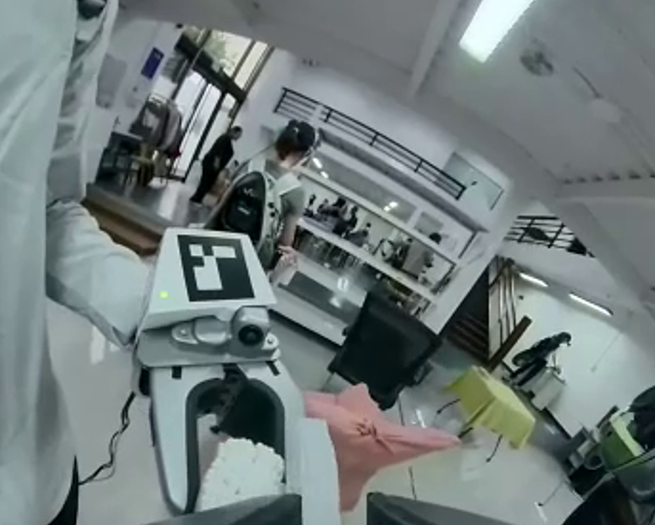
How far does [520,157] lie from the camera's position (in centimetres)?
307.0

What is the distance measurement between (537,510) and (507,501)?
23.11 inches

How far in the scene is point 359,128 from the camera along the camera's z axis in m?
9.02

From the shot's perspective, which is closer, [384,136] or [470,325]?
[470,325]

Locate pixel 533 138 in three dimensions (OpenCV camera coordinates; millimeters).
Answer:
(2088, -1425, 2723)

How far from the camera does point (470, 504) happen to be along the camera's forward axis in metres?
1.68

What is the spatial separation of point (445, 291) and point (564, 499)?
3.29 meters

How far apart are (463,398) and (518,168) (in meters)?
2.66

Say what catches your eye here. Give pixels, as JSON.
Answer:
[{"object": "lid", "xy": [312, 482]}]

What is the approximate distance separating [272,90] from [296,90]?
2.390 ft

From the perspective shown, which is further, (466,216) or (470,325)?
(470,325)

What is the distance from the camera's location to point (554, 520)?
5.984ft

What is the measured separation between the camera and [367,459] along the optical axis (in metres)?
0.62

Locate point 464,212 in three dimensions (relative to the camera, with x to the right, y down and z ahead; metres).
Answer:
(1.360, -0.549, 2.852)

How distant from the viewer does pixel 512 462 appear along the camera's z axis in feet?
8.55

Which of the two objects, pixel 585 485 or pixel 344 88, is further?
pixel 344 88

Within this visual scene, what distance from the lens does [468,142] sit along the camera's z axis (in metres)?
3.18

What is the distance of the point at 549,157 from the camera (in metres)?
2.80
